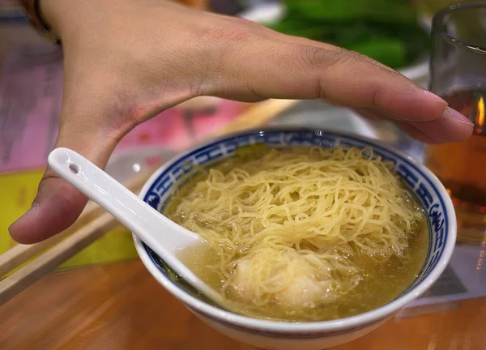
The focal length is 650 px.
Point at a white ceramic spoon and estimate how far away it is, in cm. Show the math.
Position in the image: (131, 214)
Opposite edges: (55, 149), (223, 303)
Span in the image = √((223 - 55)² + (303 - 149)²) = 228 px
Physical span ≈ 9.7 cm
Depth = focal length · physical span / span in the image = 650 · 9.7 / 228 = 27.7 cm
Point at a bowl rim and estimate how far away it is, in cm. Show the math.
Position in the image: (304, 326)
Opposite edges: (142, 260), (453, 245)
Span in the image = √((453 - 142)² + (260 - 245)²) = 311 px
Physical span ≈ 11.6 cm
Depth = focal length · physical span / span in the image = 650 · 11.6 / 311 = 24.2 cm
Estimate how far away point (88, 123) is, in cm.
30.0
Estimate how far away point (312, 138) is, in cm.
34.5
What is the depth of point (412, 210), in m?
0.300
